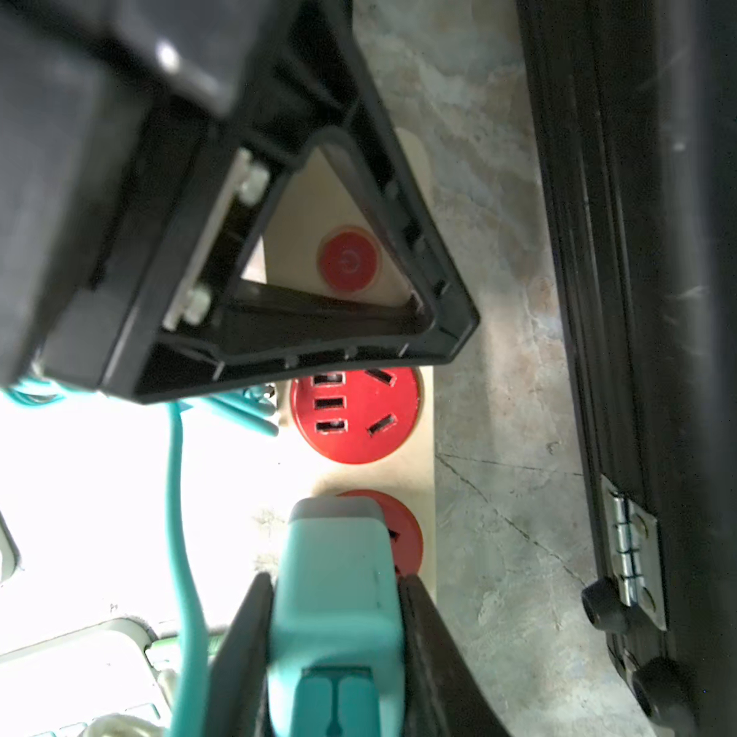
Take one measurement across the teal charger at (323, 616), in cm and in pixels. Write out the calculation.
True span: about 2.3 cm
Edge pixels: (271, 616), (401, 616)
Apparent span = 401 - 271 = 130 px
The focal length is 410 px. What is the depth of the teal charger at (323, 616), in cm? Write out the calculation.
Distance = focal length * true span / apparent span = 410 * 2.3 / 130 = 7.3 cm
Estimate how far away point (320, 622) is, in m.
0.07
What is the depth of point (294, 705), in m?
0.07
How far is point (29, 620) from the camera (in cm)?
17.3
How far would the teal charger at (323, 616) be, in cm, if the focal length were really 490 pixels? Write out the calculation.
Distance = focal length * true span / apparent span = 490 * 2.3 / 130 = 8.7 cm
